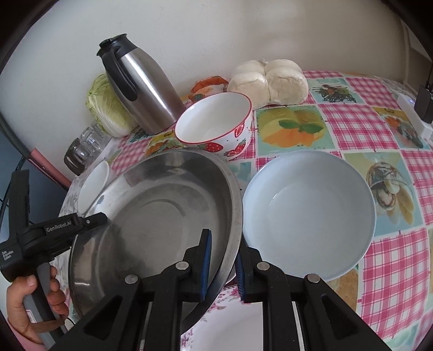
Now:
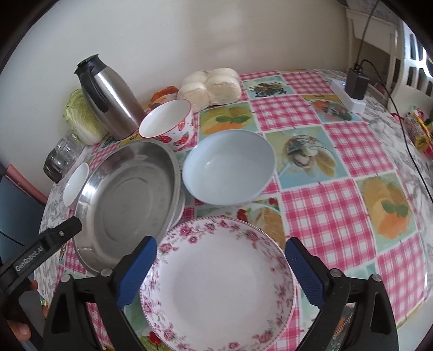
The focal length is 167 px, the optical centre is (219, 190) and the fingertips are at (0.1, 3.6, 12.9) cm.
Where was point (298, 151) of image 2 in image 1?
[381, 184]
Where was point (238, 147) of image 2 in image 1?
[321, 177]
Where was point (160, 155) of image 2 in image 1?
[208, 171]
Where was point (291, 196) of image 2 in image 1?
[372, 250]
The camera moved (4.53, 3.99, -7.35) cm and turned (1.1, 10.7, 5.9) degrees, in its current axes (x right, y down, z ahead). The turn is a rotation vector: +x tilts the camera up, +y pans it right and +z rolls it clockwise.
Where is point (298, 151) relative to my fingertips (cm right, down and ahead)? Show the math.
Match in image 1: (381, 184)
Lens distortion: too large to triangulate
Depth ≈ 24.0 cm
Right of the camera ≈ 12.7 cm
Down from the camera ≈ -6.3 cm
From the fingertips = (right, down, depth) - fingertips = (12.7, -6.3, 24.0) - (0.1, 3.6, 12.9) = (12.6, -9.9, 11.1) cm
If I closed now, would that point be between the fingertips? no
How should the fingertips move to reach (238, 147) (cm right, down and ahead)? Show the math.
Match in image 1: (321, 177)
Lens distortion: too large to triangulate
Depth ≈ 22.4 cm
Right of the camera ≈ 2.7 cm
Down from the camera ≈ -5.9 cm
From the fingertips = (right, down, depth) - fingertips = (2.7, -5.9, 22.4) - (0.1, 3.6, 12.9) = (2.6, -9.5, 9.5) cm
If I closed now, would that point be between the fingertips? no
